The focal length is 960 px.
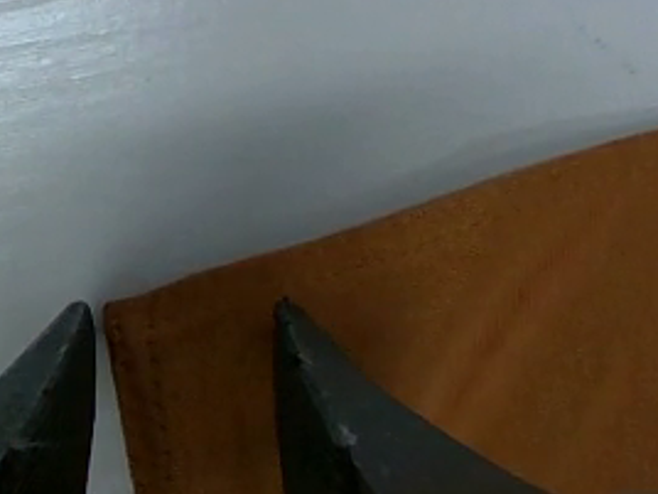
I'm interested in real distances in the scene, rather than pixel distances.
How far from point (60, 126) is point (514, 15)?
78mm

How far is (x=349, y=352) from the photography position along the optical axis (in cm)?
16.6

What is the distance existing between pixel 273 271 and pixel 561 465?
0.207 feet

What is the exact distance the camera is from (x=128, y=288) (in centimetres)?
15.6

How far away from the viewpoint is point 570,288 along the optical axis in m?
0.175

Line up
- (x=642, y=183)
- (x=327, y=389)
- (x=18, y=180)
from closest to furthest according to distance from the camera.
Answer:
(x=327, y=389) < (x=18, y=180) < (x=642, y=183)

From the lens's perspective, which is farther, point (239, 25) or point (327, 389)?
point (239, 25)

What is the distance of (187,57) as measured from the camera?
6.01 inches

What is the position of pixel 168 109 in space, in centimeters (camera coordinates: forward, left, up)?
(15.3, 2.6, 2.2)

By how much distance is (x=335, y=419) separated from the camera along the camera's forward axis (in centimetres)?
10.3

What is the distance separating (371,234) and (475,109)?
28 mm

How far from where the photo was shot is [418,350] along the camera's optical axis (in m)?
0.169

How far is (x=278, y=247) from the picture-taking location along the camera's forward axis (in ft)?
0.528

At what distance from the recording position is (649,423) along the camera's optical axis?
0.601 ft

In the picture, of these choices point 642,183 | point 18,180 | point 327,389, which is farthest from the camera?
point 642,183

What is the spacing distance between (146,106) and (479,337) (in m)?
0.069

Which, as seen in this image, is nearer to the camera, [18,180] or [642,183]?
[18,180]

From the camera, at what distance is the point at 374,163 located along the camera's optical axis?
6.43 inches

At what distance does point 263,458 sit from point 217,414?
11 mm

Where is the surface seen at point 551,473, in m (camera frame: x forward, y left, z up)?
(0.179, -0.038, -0.039)

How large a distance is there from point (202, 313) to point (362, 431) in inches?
2.54

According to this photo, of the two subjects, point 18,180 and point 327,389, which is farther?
point 18,180

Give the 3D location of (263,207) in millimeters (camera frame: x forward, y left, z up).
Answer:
(159, 11, 7)
